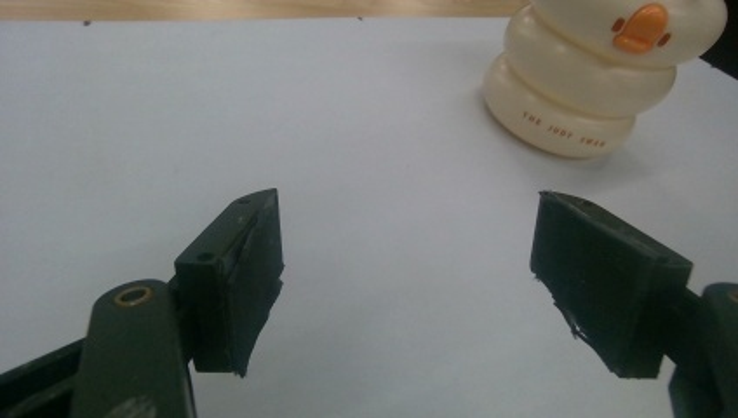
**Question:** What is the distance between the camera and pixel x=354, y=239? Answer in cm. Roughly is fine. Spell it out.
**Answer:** Seventeen centimetres

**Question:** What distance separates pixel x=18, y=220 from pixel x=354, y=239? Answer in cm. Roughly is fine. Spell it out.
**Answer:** Thirteen centimetres

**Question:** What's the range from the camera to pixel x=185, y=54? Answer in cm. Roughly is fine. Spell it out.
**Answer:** Twenty-five centimetres

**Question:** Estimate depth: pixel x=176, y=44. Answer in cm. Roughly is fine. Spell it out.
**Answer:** Twenty-five centimetres

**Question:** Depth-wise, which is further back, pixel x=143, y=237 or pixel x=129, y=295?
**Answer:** Pixel x=143, y=237

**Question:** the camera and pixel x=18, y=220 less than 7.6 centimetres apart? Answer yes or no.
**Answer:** No

